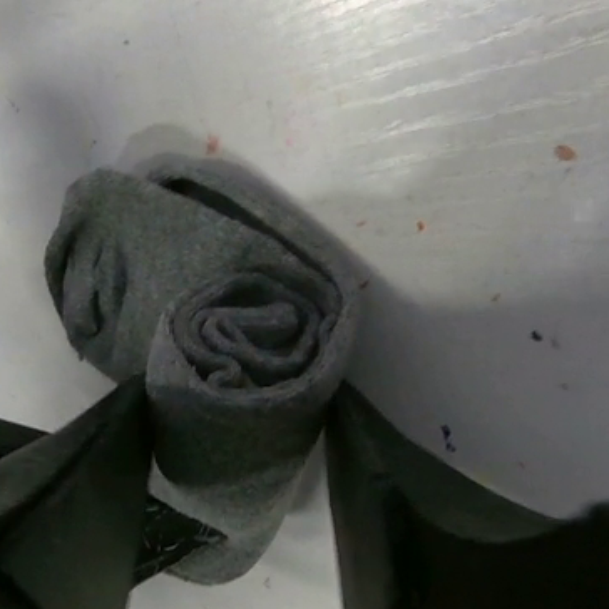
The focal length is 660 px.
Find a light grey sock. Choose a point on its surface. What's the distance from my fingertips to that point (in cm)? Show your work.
Where the fingertips would meet: at (239, 392), depth ≈ 14.9 cm
Light grey sock: at (188, 276), depth ≈ 14.8 cm
Ahead = object depth - fingertip depth = 14.8 - 14.9 = -0.1 cm
Right of the fingertips ≈ -1.1 cm
Down from the fingertips ≈ -2.6 cm
Straight-line distance = √(ahead² + right² + down²) = √((-0.1)² + (-1.1)² + (-2.6)²) = 2.8 cm
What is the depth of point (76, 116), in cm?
16.9
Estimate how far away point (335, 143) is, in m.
0.12
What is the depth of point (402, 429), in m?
0.14
